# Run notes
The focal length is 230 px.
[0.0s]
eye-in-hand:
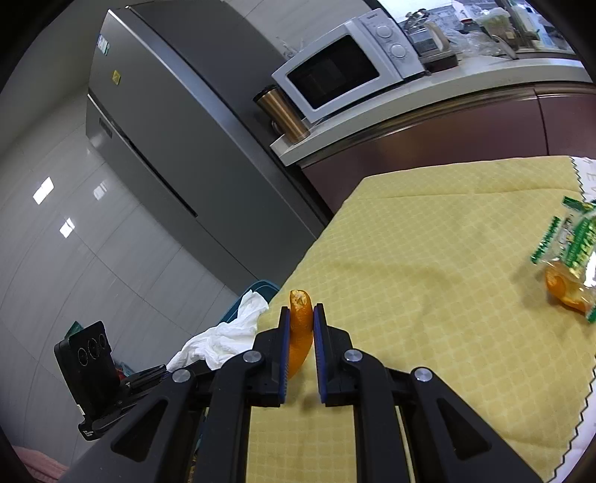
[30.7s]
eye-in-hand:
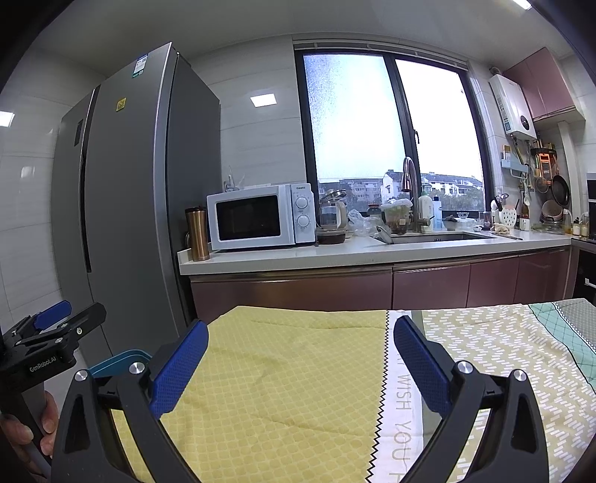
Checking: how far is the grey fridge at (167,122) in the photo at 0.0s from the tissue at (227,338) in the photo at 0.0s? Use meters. around 0.736 metres
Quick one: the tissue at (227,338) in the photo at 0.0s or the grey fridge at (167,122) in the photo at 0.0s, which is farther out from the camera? the grey fridge
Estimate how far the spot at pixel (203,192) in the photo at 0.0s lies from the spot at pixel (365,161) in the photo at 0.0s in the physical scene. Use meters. around 0.584 metres
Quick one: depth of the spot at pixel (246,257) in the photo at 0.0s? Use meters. around 1.045 metres
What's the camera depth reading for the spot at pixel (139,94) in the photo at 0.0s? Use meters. around 0.483 metres
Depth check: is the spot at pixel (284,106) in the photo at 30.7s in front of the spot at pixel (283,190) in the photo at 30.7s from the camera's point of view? no
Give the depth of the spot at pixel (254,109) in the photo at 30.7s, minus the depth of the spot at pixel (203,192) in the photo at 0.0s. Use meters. 0.369 metres
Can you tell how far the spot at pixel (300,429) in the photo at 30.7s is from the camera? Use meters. around 0.193 metres
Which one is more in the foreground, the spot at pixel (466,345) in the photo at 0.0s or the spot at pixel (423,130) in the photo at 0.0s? the spot at pixel (466,345) in the photo at 0.0s
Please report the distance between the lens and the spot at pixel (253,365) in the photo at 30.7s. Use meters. around 0.317 metres
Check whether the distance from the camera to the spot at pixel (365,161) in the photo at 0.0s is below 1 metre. yes
